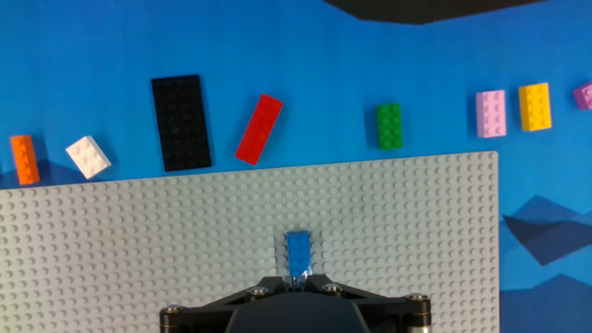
[request] How long is the red block at [265, 114] in reality in inches? Format: JSON
[reply] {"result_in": 1.9}
[request] What's the pink block at [490, 98]'s width in inches? Format: JSON
[reply] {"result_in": 0.8}
[request] The white block at [91, 161]: how wide in inches? Format: JSON
[reply] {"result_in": 0.7}
[request] From this photo, how wide is the red block at [265, 114] in inches? Format: JSON
[reply] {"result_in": 0.6}
